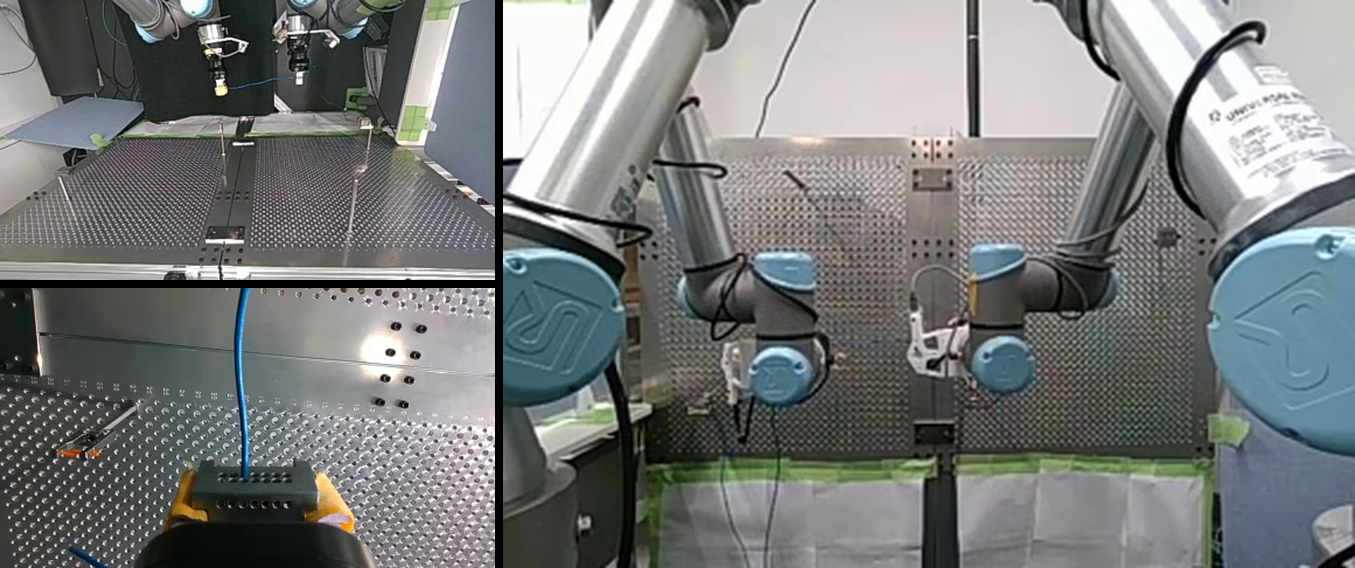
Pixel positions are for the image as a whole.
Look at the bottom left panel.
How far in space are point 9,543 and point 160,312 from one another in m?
0.389

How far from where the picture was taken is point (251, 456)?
0.462 m

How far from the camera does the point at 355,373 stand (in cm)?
43.0

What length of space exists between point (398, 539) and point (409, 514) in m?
0.040

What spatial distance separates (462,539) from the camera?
0.505 meters

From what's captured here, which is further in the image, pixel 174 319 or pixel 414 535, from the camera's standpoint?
pixel 414 535

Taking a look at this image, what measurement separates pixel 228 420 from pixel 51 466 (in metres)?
0.242

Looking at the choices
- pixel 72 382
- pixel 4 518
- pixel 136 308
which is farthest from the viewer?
pixel 4 518

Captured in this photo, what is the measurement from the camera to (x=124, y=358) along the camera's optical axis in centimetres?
42.3

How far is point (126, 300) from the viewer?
403mm

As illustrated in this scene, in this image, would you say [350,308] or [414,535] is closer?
[350,308]

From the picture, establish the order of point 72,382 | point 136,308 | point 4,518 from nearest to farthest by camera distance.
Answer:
1. point 136,308
2. point 72,382
3. point 4,518

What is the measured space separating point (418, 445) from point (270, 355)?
0.742 ft

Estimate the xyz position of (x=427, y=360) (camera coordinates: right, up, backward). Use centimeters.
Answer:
(21.6, 9.4, -42.6)

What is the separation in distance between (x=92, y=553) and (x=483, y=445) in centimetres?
55.5

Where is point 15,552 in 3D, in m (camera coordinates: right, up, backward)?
(-0.336, -0.165, -0.506)

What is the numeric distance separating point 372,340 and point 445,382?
0.358 ft

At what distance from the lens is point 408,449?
0.461 m

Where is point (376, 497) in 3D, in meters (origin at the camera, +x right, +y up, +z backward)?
(0.175, -0.082, -0.483)

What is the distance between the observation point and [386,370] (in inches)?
16.89

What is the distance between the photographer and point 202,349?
1.386 ft

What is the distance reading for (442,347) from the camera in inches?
16.57

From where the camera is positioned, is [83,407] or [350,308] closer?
[350,308]
